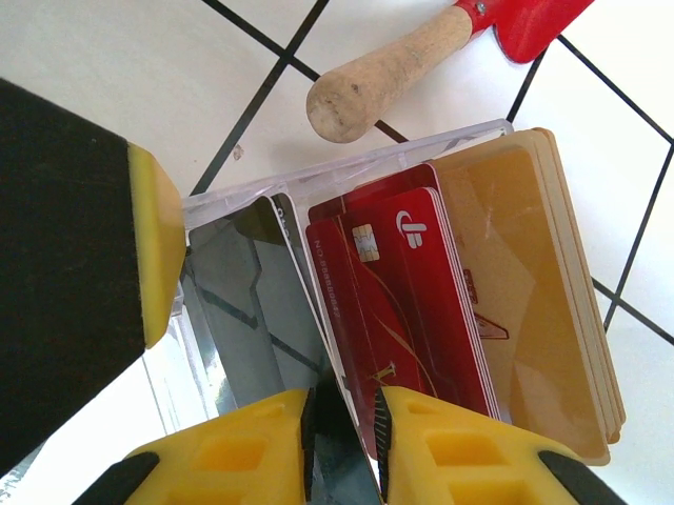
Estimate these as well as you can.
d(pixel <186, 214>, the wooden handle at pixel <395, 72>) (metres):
0.08
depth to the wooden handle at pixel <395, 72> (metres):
0.14
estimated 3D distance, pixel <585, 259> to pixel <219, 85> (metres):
0.13
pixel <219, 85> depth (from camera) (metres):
0.15
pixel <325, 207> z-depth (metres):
0.13
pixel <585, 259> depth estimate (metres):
0.11
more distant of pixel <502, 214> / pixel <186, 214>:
pixel <186, 214>
